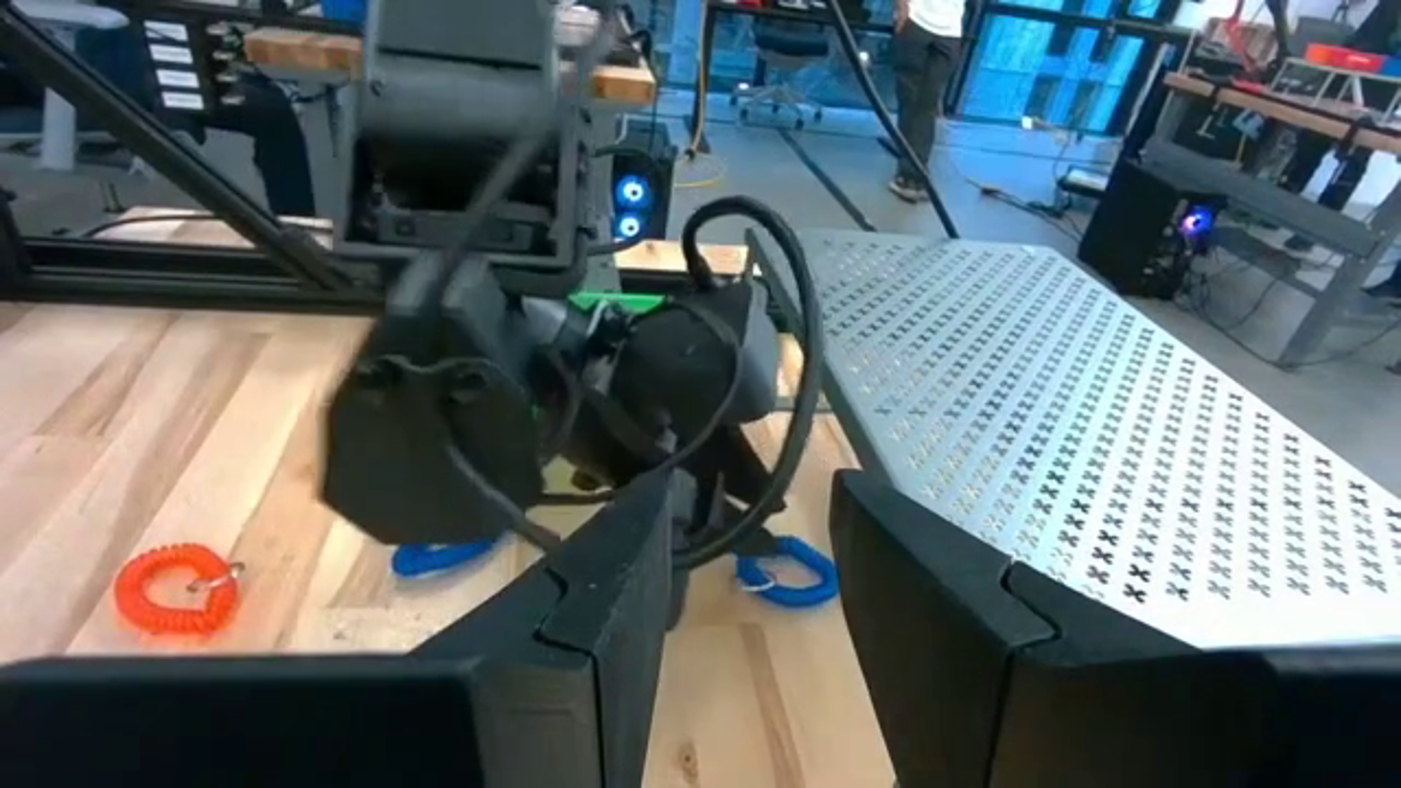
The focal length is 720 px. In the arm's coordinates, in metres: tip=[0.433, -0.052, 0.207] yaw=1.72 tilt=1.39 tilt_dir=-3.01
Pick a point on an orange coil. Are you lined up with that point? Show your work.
Orange coil: at (163, 620)
Spot straight below the gripper: below the image
Error right in the image ≈ -0.230 m
Error up in the image ≈ 0.130 m
Image right, in the arm's axes = (cos(yaw), sin(yaw)) = (cos(1.72), sin(1.72)) = (-0.149, 0.989)
Image up, in the arm's axes = (-sin(yaw), cos(yaw)) = (-0.989, -0.149)
Move = error right * image right + error up * image up = -0.230 * (-0.149, 0.989) + 0.130 * (-0.989, -0.149) = (-0.094, -0.247) m
New position = tip + move = (0.433, -0.052) + (-0.094, -0.247) = (0.339, -0.299) m
Distance to move = sqrt((-0.094)^2 + (-0.247)^2) = 0.264 m
Lined up (within 0.02 m)? 0.264 >= 0.02, so no
